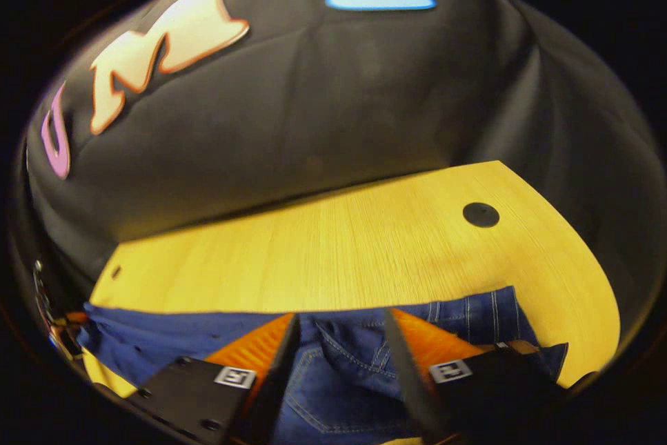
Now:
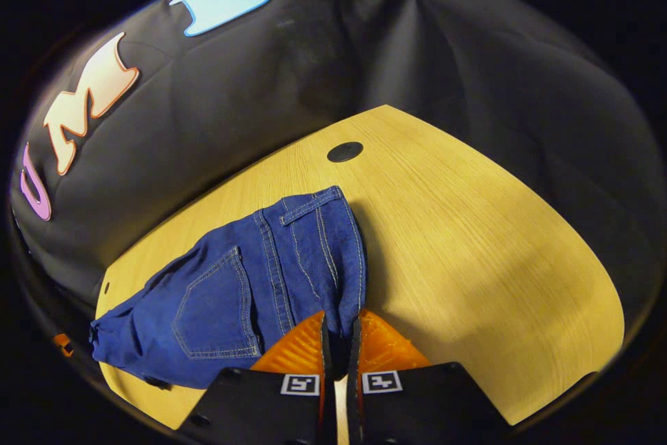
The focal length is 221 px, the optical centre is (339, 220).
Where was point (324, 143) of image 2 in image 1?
[451, 194]
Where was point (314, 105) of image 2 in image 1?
[444, 143]
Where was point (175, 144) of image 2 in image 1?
[271, 137]
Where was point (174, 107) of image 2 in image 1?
[287, 89]
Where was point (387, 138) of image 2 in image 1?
[518, 210]
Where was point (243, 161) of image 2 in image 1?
[348, 182]
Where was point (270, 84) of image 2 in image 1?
[414, 106]
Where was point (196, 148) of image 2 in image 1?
[298, 151]
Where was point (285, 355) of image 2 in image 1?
on the gripper
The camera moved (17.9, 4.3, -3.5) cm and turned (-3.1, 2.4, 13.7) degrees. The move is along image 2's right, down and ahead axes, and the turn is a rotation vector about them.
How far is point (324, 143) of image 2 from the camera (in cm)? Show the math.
Match in image 1: (451, 194)
Lens distortion: too large to triangulate
Depth ≈ 35.3 cm
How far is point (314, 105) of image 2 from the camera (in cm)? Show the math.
Match in image 1: (444, 143)
Lens distortion: too large to triangulate
Depth ≈ 37.6 cm
